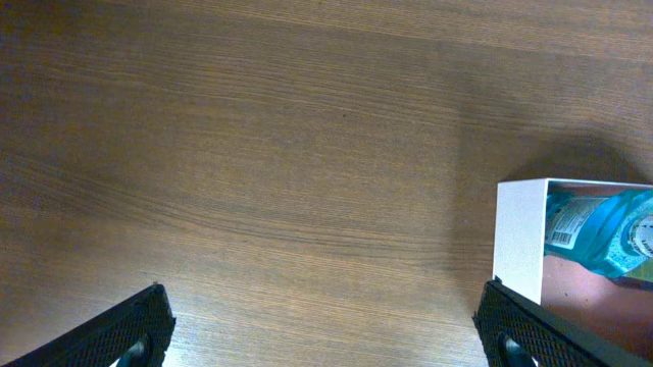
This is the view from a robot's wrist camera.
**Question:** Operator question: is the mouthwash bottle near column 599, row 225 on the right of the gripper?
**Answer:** yes

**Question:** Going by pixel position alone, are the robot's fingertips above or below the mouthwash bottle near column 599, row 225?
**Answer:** The robot's fingertips appear below the mouthwash bottle near column 599, row 225 in the image.

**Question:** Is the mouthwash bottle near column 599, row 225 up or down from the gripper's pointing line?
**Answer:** You'd move down.

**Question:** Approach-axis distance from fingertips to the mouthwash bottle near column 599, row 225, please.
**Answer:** Close to 16.0 cm.

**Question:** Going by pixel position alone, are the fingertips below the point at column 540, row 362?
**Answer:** No.

